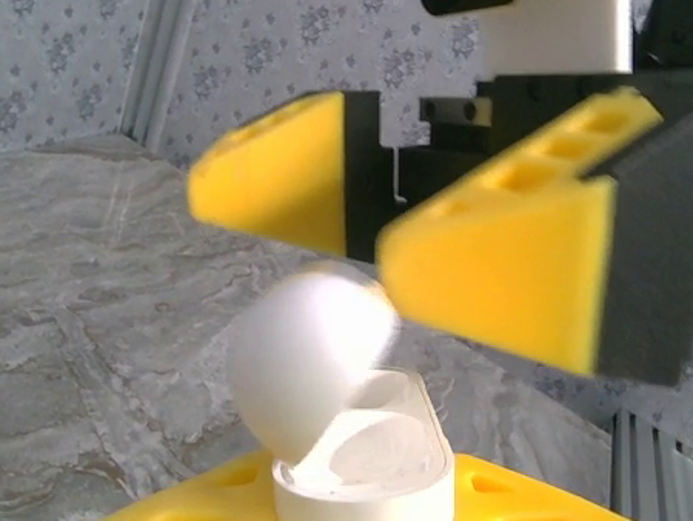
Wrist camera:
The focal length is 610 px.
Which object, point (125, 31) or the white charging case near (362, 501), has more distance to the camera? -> point (125, 31)
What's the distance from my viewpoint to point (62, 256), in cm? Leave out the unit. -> 54.4
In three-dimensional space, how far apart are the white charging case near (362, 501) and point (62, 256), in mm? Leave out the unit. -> 550
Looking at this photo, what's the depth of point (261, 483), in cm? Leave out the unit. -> 7.9
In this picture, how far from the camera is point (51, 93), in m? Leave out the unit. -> 0.698
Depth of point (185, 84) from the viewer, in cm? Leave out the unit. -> 82.6
